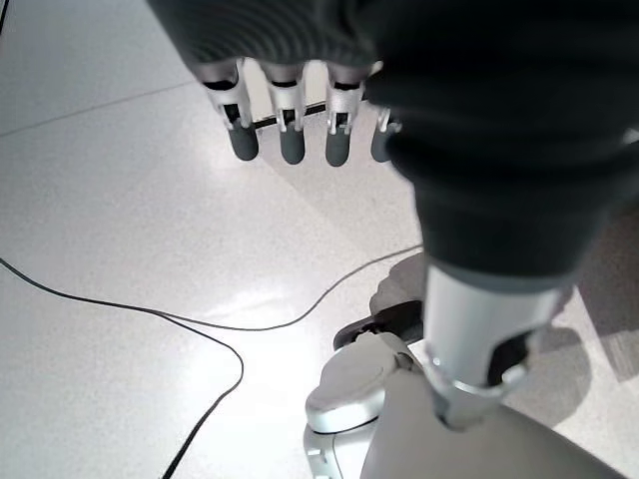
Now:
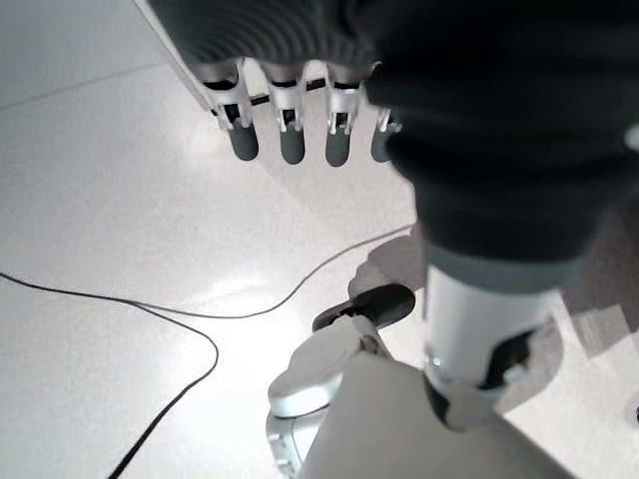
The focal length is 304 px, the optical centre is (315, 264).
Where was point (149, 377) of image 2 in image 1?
[171, 387]
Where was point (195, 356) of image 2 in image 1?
[220, 369]
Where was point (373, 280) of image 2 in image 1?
[396, 297]
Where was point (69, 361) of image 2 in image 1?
[94, 369]
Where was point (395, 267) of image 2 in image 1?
[418, 284]
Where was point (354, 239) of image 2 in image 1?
[377, 253]
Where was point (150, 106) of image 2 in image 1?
[180, 123]
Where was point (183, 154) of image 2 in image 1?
[210, 169]
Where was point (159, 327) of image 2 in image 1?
[183, 338]
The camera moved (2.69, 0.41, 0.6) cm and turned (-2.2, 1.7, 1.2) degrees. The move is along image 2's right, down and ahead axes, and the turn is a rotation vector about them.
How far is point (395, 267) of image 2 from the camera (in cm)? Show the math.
Same point in image 1: (418, 284)
Lens distortion: small
With the camera's turn undone = (418, 284) rotated by (2.2, -1.7, -1.2) degrees = (408, 270)
Shift in x = 408 - 395 = 13 px
Pixels from centre = 408 - 315 = 93 px
Depth = (focal length × move right - pixels from centre × move ahead) / shift = (304 × 2.69 - 93 × 0.6) / 13 = (817.76 - 55.8) / 13 = 761.96 / 13 = 58.6 cm
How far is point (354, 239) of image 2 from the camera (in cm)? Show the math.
Same point in image 1: (377, 253)
Lens distortion: small
With the camera's turn undone = (377, 253) rotated by (2.2, -1.7, -1.2) degrees = (367, 240)
Shift in x = 367 - 354 = 13 px
Pixels from centre = 367 - 315 = 52 px
Depth = (focal length × move right - pixels from centre × move ahead) / shift = (304 × 2.69 - 52 × 0.6) / 13 = (817.76 - 31.2) / 13 = 786.56 / 13 = 60.5 cm
